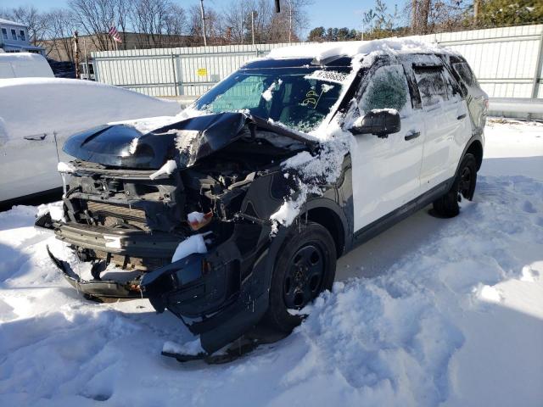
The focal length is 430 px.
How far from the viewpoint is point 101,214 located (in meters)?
2.94

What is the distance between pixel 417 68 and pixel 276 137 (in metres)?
2.13

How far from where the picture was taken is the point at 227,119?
2.59 m

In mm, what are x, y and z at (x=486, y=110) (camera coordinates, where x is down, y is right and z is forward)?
(-1199, 2775, 5500)

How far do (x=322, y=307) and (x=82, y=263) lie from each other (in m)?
1.95

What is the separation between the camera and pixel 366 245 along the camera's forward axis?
4457 mm

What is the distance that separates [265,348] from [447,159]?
9.88 ft

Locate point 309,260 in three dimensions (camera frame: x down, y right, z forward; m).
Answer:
(0.41, 0.27, 3.05)

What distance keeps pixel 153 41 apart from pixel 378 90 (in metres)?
60.0

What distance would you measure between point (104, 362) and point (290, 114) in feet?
7.45

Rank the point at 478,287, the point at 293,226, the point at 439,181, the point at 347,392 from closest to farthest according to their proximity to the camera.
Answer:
the point at 347,392 < the point at 293,226 < the point at 478,287 < the point at 439,181

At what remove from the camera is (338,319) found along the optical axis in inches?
116

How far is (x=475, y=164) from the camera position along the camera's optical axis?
5445mm

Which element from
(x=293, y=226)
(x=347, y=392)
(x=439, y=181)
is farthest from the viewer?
(x=439, y=181)

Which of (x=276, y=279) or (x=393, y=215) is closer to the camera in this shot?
(x=276, y=279)

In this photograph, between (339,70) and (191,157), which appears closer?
(191,157)

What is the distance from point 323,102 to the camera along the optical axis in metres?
3.47

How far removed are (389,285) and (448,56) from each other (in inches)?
114

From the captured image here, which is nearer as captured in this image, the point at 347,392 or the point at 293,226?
the point at 347,392

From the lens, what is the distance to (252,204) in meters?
2.52

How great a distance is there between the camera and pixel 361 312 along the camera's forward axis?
9.96ft

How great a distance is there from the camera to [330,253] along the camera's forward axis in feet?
10.4

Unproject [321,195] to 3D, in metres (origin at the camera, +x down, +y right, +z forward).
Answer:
(-0.06, 0.35, 2.98)
